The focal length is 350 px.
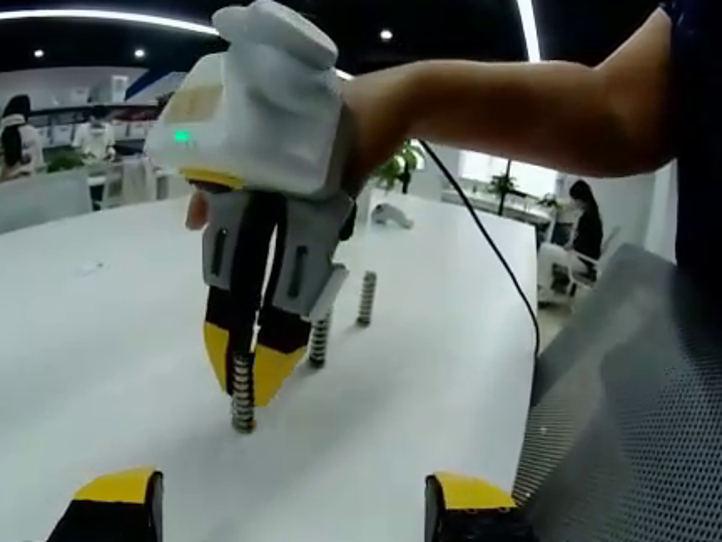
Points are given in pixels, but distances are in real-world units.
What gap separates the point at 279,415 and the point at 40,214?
115.5 cm

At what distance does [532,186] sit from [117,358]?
455.2 cm

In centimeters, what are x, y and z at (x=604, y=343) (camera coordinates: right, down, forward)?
(24.0, 6.0, 27.9)

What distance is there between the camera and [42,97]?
8.724 feet

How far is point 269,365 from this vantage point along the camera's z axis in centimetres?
18.5

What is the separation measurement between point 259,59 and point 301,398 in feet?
0.734

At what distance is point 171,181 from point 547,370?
10.294 ft

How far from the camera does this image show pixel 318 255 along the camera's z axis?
17.3 centimetres

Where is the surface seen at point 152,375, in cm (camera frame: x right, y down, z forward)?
(-16.6, 8.2, 23.9)

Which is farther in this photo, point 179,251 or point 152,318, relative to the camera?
point 179,251

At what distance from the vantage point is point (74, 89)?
9.896 feet

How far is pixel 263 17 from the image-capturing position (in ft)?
0.317

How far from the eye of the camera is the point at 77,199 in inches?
35.41

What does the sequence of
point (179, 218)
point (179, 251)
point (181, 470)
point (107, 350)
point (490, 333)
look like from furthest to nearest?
point (179, 218) > point (179, 251) > point (490, 333) > point (107, 350) > point (181, 470)

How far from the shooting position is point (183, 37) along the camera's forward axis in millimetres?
3732

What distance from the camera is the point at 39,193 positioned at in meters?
0.776

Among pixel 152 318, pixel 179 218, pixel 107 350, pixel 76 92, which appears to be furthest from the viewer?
pixel 76 92

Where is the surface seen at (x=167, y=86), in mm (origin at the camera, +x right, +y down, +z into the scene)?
(-2532, -2696, 3920)

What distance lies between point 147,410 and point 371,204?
41.79 inches

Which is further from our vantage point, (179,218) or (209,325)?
(179,218)

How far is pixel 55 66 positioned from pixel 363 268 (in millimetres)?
5077

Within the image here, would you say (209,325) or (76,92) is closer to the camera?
(209,325)

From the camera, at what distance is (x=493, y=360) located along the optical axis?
346 mm
